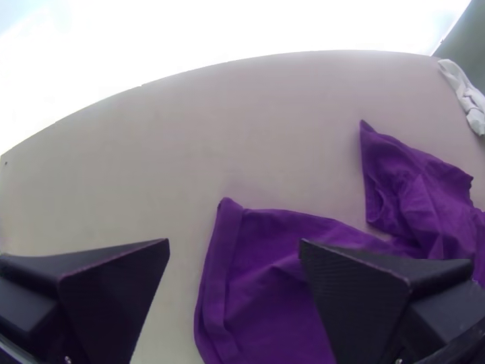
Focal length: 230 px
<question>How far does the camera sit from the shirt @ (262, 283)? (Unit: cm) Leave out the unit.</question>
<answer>21.6</answer>
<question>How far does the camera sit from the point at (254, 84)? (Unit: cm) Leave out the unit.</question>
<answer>31.4</answer>
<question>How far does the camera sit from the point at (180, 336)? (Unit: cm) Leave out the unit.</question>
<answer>19.5</answer>
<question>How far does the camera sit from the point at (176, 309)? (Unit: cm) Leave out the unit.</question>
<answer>20.5</answer>
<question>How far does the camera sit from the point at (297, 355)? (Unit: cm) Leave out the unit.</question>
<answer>19.0</answer>
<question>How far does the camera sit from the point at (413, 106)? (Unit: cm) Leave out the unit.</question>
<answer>35.1</answer>
